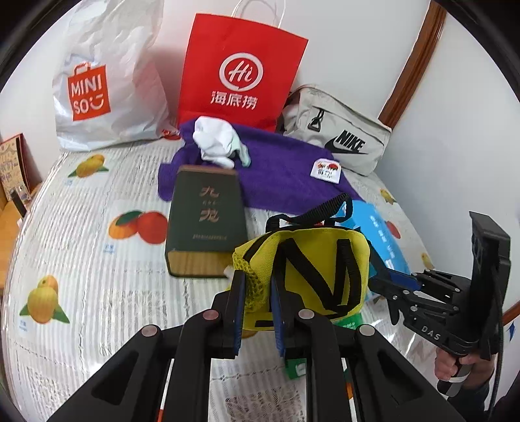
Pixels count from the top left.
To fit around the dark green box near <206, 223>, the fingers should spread seventy-seven millimetres.
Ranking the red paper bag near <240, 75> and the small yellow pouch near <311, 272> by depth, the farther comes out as the red paper bag.
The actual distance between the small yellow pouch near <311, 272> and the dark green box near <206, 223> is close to one hundred seven millimetres.
